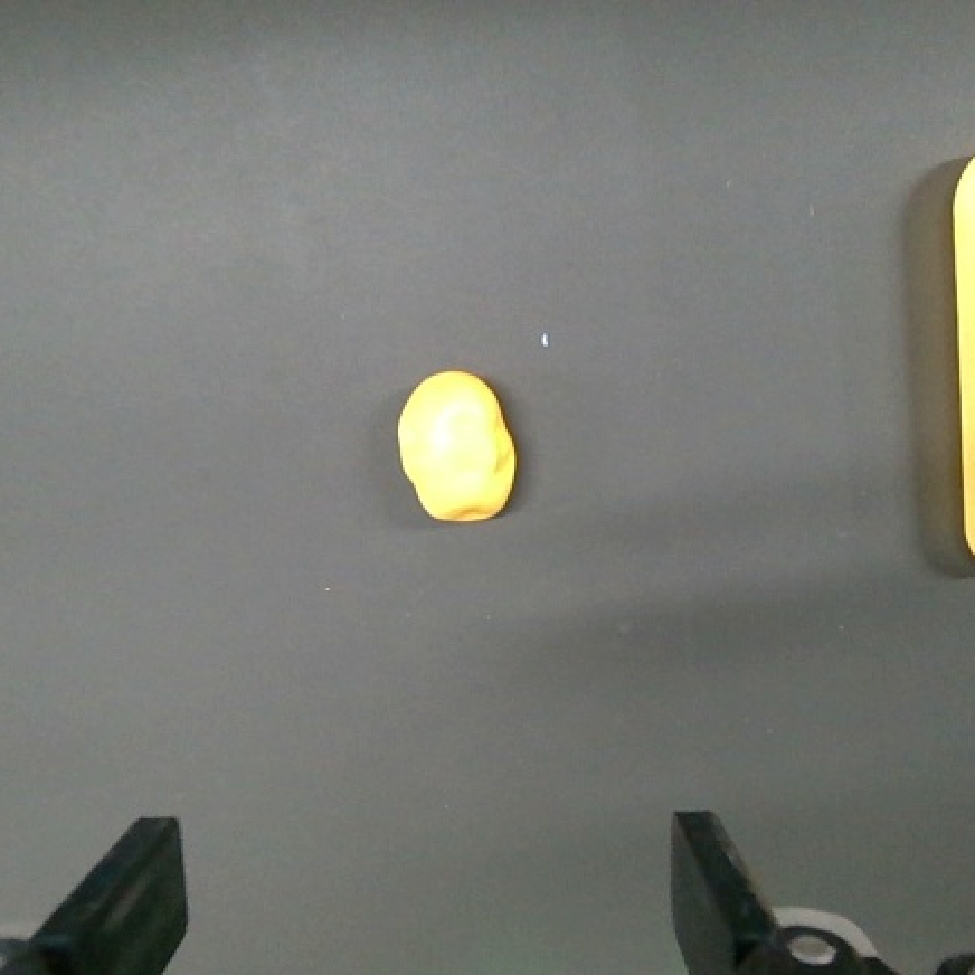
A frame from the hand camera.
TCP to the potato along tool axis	35.5 cm
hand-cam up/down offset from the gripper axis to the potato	up by 8.9 cm
